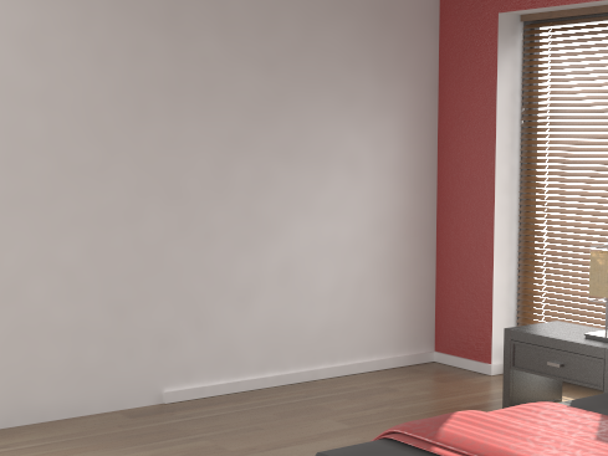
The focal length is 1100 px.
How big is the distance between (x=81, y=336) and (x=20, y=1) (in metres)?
1.63

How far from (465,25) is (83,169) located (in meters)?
2.47

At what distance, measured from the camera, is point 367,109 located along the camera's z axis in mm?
6426

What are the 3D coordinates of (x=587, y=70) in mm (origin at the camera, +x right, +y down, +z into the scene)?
(1554, -865, 6024)

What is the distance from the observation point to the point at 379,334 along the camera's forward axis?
6.60 metres

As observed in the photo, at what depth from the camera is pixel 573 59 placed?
6.09 m

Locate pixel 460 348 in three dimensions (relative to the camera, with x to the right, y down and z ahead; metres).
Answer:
(0.95, 0.73, 6.67)

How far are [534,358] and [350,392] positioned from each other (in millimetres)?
1091

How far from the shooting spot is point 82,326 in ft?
18.0

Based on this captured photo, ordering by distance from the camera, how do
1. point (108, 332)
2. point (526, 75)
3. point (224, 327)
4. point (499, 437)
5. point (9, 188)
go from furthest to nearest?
1. point (526, 75)
2. point (224, 327)
3. point (108, 332)
4. point (9, 188)
5. point (499, 437)

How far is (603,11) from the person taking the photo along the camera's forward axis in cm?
587

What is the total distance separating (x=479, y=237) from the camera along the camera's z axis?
650cm

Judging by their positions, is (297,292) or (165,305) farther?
(297,292)

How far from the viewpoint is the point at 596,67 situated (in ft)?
19.8

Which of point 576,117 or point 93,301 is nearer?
point 93,301

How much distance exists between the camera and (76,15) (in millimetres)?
5356

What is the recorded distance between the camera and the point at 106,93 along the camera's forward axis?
5.47 meters

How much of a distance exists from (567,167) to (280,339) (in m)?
1.88

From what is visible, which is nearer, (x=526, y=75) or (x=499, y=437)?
(x=499, y=437)

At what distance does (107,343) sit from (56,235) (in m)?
0.62

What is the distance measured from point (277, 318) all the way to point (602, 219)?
1866mm

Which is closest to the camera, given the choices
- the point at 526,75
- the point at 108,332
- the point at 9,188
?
the point at 9,188

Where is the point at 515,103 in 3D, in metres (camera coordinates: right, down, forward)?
(1.23, -0.72, 6.42)
